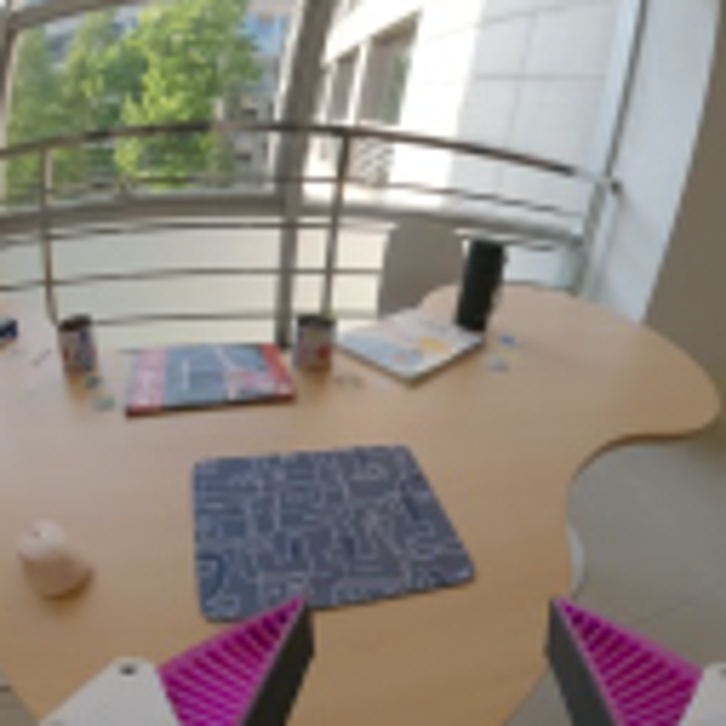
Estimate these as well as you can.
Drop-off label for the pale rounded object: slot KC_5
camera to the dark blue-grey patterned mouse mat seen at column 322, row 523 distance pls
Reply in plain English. The dark blue-grey patterned mouse mat seen at column 322, row 523 lies at roughly 1.8ft from the camera.
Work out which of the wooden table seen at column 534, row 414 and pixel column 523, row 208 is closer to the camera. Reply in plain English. Looking at the wooden table seen at column 534, row 414 and pixel column 523, row 208, the camera sits closer to the wooden table seen at column 534, row 414.
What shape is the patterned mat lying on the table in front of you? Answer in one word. Rectangular
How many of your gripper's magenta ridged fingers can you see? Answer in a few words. Two fingers
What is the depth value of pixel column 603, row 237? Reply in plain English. The image puts pixel column 603, row 237 at a depth of 7.9ft.
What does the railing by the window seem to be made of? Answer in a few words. Metal
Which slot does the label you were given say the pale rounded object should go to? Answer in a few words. Slot KC_5
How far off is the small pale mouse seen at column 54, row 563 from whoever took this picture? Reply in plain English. The camera is separated from the small pale mouse seen at column 54, row 563 by 1.3ft.
